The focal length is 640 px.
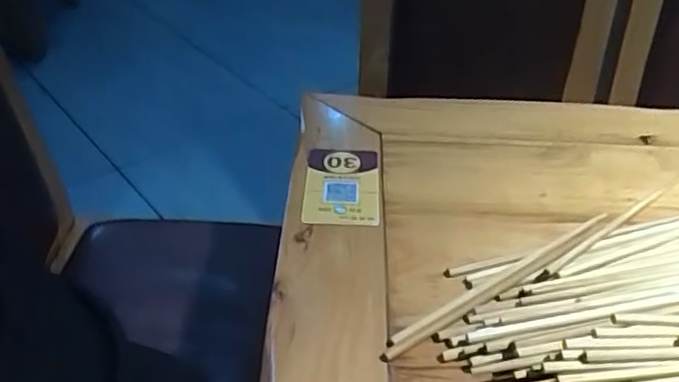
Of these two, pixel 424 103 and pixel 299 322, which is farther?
pixel 424 103

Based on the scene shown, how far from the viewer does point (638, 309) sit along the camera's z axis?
444 millimetres

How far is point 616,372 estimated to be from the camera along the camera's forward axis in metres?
0.40

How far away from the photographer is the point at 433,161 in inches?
25.35

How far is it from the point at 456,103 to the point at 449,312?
319 millimetres

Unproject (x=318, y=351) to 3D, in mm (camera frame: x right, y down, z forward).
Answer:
(-15, 114, 452)

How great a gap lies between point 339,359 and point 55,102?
6.236 ft

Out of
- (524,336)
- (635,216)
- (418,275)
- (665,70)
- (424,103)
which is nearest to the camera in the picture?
(524,336)

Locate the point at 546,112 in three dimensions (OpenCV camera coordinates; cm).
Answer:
(23.5, -8.9, 72.3)

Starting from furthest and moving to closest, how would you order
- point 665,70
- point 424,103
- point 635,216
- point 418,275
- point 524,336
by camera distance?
point 665,70 → point 424,103 → point 635,216 → point 418,275 → point 524,336

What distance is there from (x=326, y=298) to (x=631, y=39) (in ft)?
3.12

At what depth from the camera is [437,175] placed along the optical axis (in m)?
0.62

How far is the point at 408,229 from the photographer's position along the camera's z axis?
55.8cm

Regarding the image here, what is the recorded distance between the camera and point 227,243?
0.90m

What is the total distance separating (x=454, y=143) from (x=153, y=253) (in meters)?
0.46

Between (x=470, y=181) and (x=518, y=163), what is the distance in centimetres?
6.6

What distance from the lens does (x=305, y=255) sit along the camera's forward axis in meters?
0.53

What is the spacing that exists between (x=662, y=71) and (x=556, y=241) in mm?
878

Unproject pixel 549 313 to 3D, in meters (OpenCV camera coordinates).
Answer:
(0.152, 0.088, 0.460)

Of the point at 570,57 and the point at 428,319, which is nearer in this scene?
the point at 428,319

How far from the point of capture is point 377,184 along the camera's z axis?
0.60 metres

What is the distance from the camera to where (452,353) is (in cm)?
44.8

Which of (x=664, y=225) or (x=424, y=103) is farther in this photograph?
(x=424, y=103)
